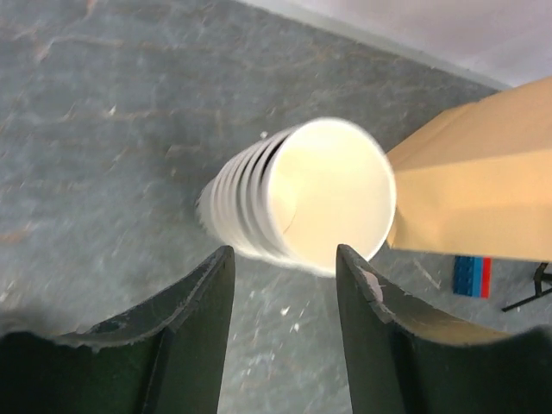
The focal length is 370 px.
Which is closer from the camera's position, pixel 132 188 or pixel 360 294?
pixel 360 294

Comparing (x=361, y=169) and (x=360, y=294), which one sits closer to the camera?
(x=360, y=294)

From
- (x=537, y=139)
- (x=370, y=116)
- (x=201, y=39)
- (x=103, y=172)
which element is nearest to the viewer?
(x=537, y=139)

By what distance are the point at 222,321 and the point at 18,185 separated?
29.9 centimetres

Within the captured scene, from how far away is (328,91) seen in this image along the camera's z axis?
0.47 m

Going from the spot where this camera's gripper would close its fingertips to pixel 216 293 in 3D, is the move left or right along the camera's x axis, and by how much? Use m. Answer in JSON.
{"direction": "left", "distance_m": 0.020}

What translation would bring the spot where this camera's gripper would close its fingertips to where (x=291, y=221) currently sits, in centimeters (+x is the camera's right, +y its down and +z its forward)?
(1.0, -0.8, 15.3)

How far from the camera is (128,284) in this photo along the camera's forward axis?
14.11 inches

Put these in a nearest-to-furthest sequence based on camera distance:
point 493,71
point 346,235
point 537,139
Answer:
point 346,235, point 537,139, point 493,71

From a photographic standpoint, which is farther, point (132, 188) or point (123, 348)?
point (132, 188)

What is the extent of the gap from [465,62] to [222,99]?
0.42 metres

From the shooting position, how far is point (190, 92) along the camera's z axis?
39.4 centimetres

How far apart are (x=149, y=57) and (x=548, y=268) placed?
705 mm

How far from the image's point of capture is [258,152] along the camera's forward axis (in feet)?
0.76

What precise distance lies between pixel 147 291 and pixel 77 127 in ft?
0.55

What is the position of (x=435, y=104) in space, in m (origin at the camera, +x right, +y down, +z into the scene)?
(0.242, -0.155, 0.554)

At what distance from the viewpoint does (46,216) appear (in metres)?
0.33

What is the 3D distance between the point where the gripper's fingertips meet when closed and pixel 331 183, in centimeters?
12.9

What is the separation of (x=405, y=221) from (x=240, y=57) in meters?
0.27

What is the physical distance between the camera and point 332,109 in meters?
0.47

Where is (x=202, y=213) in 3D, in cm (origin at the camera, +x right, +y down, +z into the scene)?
(-7.1, 0.6, 36.4)

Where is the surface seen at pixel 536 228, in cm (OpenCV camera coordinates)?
(22.8, 1.9, 31.6)

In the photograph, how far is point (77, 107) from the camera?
347mm

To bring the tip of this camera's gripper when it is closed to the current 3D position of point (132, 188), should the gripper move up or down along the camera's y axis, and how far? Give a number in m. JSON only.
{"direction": "up", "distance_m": 0.037}

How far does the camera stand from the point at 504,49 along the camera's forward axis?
0.55 m

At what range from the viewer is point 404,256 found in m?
0.51

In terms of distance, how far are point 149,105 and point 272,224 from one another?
0.779ft
